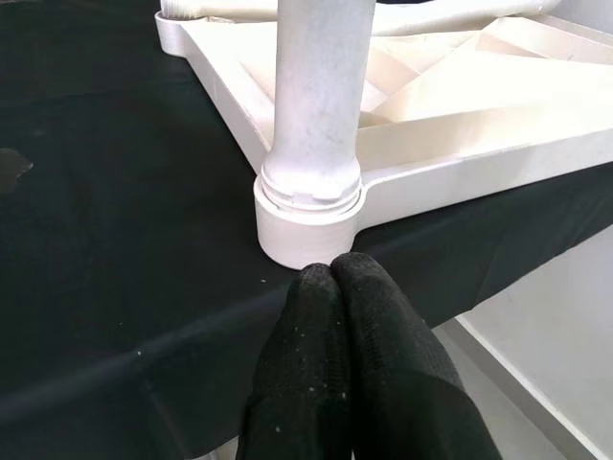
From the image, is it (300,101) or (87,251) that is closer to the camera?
(300,101)

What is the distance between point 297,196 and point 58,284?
0.422ft

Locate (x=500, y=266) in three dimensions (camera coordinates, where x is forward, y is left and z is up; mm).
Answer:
(339, -166, -33)

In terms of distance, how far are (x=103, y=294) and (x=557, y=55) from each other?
0.481 m

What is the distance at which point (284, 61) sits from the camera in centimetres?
15.9

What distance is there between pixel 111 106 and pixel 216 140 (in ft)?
0.342

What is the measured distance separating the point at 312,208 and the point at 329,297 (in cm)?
11.8

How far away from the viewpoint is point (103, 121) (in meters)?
0.312

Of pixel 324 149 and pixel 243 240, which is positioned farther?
pixel 243 240

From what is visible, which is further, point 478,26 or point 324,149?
point 478,26

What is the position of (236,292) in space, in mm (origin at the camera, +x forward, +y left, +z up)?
(205, 39, -33)

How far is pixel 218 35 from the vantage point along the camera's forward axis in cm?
36.6

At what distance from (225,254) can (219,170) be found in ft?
0.271

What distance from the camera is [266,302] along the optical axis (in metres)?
0.205

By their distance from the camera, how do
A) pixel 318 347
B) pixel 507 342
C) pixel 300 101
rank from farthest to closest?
pixel 507 342 → pixel 300 101 → pixel 318 347

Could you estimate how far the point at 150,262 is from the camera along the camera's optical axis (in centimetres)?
21.2

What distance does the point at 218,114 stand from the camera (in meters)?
0.337

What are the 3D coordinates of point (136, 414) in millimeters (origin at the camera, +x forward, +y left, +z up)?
(192, 86, -92)

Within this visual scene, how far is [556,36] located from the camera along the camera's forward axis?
419 millimetres

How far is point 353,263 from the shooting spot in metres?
0.086

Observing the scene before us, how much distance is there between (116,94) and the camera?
13.74 inches

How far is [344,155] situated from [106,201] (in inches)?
6.12

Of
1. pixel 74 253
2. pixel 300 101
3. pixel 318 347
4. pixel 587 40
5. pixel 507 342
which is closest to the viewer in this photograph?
pixel 318 347
